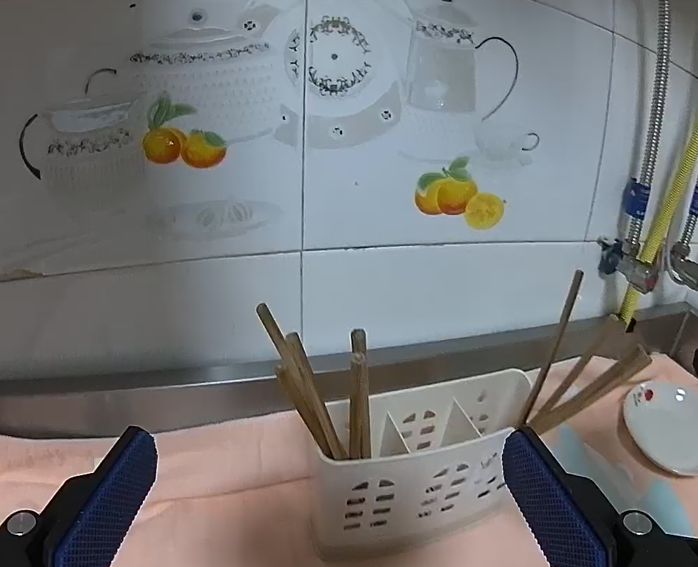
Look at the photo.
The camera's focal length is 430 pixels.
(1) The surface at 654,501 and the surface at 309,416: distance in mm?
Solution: A string stretched from the surface at 654,501 to the surface at 309,416 would measure 439 millimetres.
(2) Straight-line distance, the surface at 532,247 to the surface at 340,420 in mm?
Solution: The distance separating the surface at 532,247 and the surface at 340,420 is roughly 278 millimetres.
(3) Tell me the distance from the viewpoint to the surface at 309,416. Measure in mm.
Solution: From where the picture was taken, the surface at 309,416 is about 239 millimetres away.
